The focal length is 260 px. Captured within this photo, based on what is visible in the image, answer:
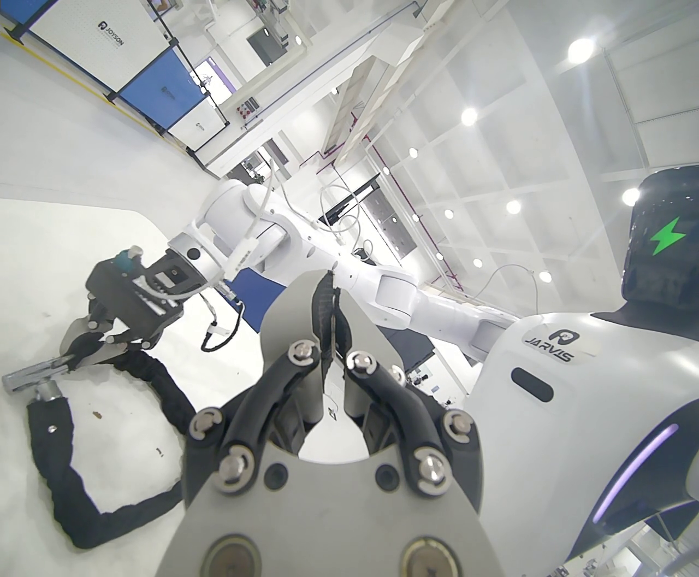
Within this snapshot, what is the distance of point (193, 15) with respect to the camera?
4275mm

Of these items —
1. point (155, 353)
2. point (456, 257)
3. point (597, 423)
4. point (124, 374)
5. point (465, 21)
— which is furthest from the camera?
point (456, 257)

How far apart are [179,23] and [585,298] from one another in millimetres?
8233

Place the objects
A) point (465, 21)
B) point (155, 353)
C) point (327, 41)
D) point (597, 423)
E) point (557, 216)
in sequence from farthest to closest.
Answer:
point (327, 41), point (557, 216), point (465, 21), point (155, 353), point (597, 423)

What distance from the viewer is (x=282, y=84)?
4413mm

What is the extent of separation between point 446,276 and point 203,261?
24.918 ft

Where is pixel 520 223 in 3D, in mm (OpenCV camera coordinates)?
(3135, -1176, 4283)

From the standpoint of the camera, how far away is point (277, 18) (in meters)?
4.248

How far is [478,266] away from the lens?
610.2 cm

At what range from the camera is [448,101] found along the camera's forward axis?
404.5 centimetres

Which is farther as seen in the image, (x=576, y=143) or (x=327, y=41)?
(x=327, y=41)

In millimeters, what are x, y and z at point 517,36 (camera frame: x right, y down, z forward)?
(2003, -2792, 2558)

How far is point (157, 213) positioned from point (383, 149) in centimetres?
608.0

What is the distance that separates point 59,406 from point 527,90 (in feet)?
14.519

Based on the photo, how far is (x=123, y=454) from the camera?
260 millimetres

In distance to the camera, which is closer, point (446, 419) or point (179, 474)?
point (446, 419)

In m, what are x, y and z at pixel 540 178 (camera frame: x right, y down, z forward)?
(2.853, -1.573, 3.448)

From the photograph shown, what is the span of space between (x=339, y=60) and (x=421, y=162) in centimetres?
256.0

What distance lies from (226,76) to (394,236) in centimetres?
512.1

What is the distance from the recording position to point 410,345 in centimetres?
403.4

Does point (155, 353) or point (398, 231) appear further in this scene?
point (398, 231)

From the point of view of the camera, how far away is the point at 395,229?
278.56 inches

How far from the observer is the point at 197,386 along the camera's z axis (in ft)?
1.420
